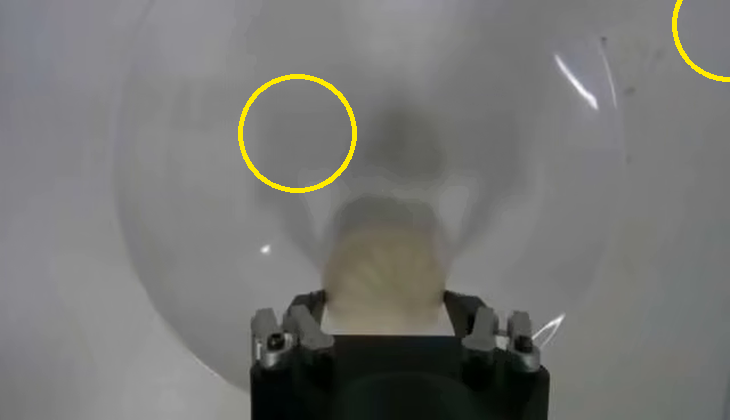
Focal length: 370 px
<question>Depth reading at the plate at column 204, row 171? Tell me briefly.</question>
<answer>It's roughly 23.2 centimeters from the lens.</answer>
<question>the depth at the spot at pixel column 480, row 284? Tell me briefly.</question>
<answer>Roughly 26.9 centimeters.</answer>
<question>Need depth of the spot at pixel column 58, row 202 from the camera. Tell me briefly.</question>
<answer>22.9 centimeters from the camera.</answer>
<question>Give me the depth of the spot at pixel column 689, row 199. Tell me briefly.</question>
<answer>Approximately 28.5 centimeters.</answer>
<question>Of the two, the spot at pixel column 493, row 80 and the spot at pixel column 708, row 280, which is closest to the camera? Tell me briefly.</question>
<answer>The spot at pixel column 493, row 80.</answer>
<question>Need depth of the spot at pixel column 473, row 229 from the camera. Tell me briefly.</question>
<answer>26.3 centimeters or so.</answer>
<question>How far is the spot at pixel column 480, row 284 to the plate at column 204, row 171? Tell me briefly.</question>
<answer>The distance is about 20.2 centimeters.</answer>
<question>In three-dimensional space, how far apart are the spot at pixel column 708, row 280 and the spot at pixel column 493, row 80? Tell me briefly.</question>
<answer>I get 24.1 centimeters.</answer>
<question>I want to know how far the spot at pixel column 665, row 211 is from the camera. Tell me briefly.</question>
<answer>Approximately 28.3 centimeters.</answer>
